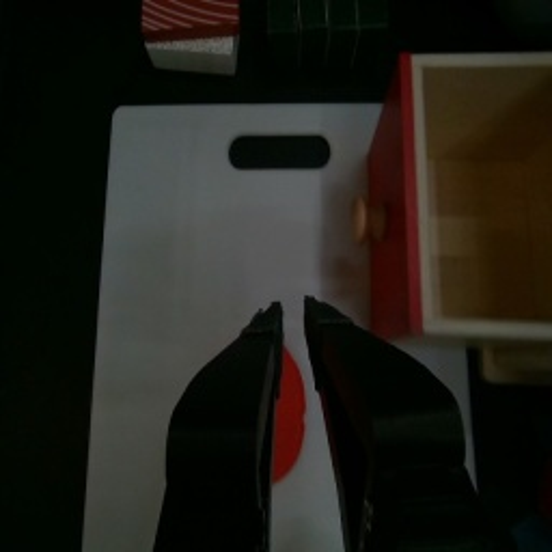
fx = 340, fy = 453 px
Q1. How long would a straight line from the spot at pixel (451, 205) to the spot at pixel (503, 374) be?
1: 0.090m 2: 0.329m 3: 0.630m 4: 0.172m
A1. 1

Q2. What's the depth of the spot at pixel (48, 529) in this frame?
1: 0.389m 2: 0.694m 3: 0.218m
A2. 3

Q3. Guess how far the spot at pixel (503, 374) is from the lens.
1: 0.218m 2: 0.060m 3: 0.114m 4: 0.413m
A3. 1

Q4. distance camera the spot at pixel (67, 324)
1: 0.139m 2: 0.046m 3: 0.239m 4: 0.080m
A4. 3

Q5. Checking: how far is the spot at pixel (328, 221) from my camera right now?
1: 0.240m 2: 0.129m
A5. 1

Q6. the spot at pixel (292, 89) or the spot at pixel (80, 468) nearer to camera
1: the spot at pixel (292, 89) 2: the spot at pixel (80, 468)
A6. 2

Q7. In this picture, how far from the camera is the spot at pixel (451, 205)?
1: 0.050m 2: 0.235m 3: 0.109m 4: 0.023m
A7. 2

